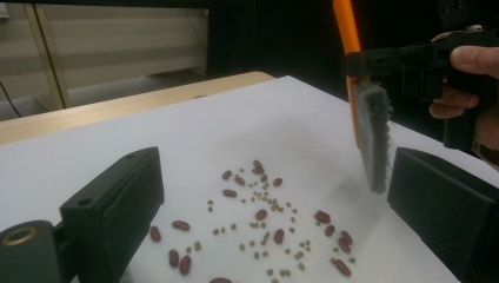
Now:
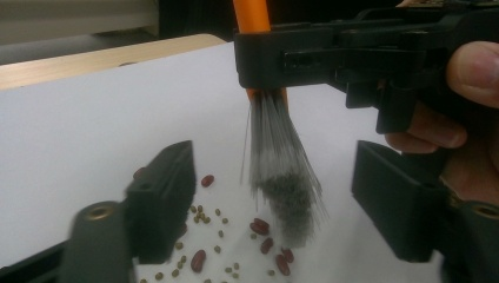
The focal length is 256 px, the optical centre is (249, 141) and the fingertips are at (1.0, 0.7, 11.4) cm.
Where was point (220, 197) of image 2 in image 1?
[289, 194]
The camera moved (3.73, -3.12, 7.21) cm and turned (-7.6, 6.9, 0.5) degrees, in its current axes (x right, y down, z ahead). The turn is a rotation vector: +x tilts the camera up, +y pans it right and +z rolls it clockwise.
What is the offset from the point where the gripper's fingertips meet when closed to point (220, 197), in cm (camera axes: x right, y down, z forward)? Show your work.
In image 1: (289, 194)
Lens distortion: small
With the camera's turn undone = (289, 194) rotated by (7.6, -6.9, -0.5) degrees = (258, 159)
Disparity in x = 258 - 220 = 38 px
Pixels from centre = 258 - 249 = 9 px
Depth = (focal length * move right - pixels from centre * move ahead) / disparity = (256 * 3.73 - 9 * 7.21) / 38 = (954.88 - 64.89) / 38 = 889.99 / 38 = 23.4 cm
Right of the camera = (x - centre x) * depth / focal length = (220 - 249) * 23.4 / 256 = -2.7 cm
Down from the camera = (y - centre y) * depth / focal length = (197 - 141) * 23.4 / 256 = 5.1 cm
Offset = (right, down, depth) - fingertips = (-2.7, 5.1, 23.4) - (1.0, 0.7, 11.4) = (-3.7, 4.4, 12.0) cm
Would closing now pinch that exact spot? no
